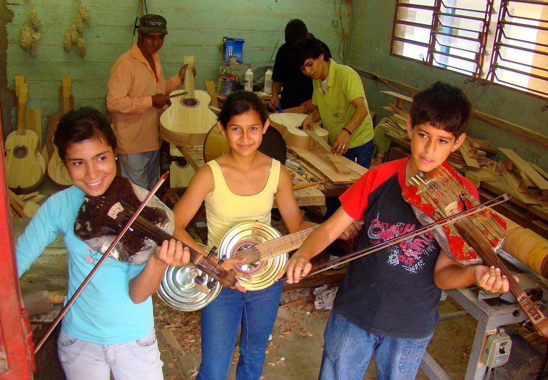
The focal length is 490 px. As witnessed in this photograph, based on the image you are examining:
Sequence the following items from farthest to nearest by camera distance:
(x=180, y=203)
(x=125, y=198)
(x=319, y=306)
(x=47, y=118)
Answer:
(x=47, y=118) → (x=319, y=306) → (x=180, y=203) → (x=125, y=198)

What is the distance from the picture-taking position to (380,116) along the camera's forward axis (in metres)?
7.74

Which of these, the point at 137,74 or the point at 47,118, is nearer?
the point at 137,74

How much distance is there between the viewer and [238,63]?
7.68 meters

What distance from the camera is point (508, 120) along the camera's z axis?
5.41m

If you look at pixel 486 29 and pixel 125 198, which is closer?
pixel 125 198

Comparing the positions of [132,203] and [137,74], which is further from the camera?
[137,74]

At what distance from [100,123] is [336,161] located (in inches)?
98.0

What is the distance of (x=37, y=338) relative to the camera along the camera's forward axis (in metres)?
2.38

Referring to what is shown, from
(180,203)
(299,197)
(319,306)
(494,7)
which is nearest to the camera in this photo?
(180,203)

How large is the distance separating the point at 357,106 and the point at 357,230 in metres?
2.00

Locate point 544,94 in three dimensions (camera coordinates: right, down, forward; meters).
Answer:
(2.75, -0.96, 4.96)

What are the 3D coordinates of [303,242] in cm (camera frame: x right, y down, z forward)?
(14, 24, 228)

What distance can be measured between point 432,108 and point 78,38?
6.21 metres

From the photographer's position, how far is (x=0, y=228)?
101 centimetres

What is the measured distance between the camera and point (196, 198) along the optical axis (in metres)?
2.52

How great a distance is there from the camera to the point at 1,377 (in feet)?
3.65

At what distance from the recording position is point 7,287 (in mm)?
1050

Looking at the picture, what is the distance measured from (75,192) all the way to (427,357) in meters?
2.60

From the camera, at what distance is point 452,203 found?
1885 mm

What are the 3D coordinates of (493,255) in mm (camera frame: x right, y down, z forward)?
(804, 238, 1794)

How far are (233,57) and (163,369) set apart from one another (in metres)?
5.32

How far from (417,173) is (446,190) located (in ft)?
0.46
